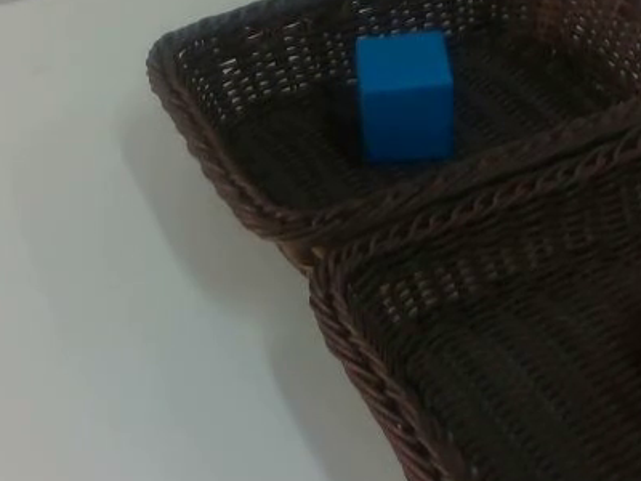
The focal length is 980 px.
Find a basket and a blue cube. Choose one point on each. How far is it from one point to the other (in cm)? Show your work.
Basket: pixel (497, 324), depth ≈ 49.1 cm
Blue cube: pixel (406, 80), depth ≈ 52.9 cm
Offset across the image ≈ 13.7 cm
Depth offset = 52.9 − 49.1 = 3.8 cm
Straight-line distance = √(offset across the image² + depth offset²) = √(13.7² + 3.8²) = 14.2 cm
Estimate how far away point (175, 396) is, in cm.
48.5
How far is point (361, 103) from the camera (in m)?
0.532
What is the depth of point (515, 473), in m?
0.437
